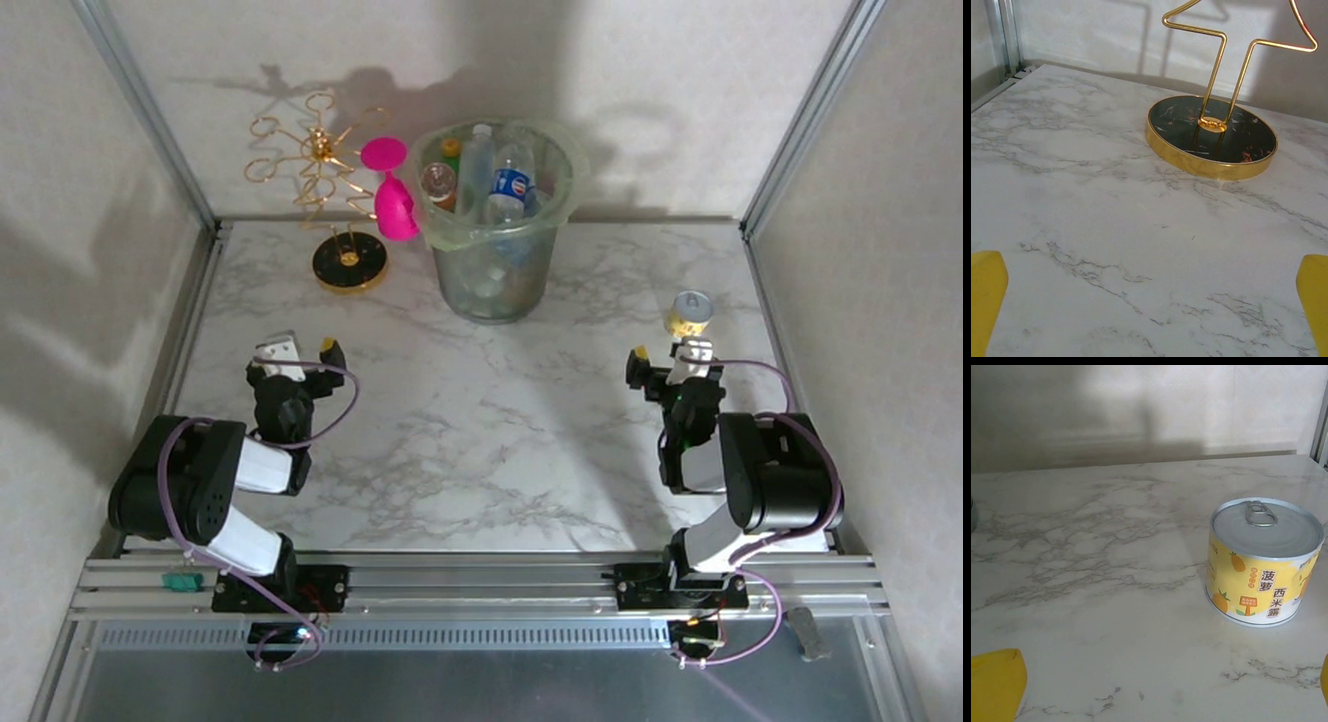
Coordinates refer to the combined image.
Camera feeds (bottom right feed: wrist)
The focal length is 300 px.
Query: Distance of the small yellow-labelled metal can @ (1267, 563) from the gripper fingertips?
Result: 10.5cm.
